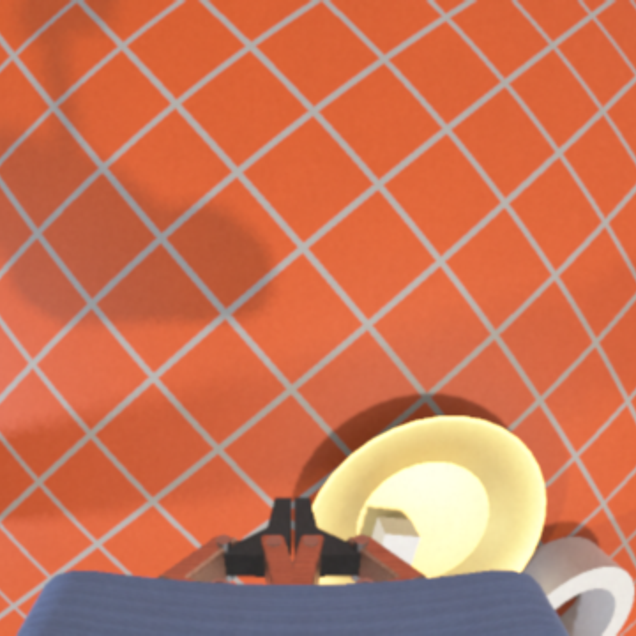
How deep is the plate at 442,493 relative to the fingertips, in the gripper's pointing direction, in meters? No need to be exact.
Approx. 0.11 meters.
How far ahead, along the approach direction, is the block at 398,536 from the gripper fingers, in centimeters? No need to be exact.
About 9 centimeters, forward only.
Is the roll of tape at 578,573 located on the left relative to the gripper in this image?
No
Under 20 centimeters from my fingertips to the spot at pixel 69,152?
No
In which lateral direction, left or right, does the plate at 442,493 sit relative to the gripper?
Right, that's it.
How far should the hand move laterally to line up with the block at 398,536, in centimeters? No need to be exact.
Just about 6 centimeters to the right.
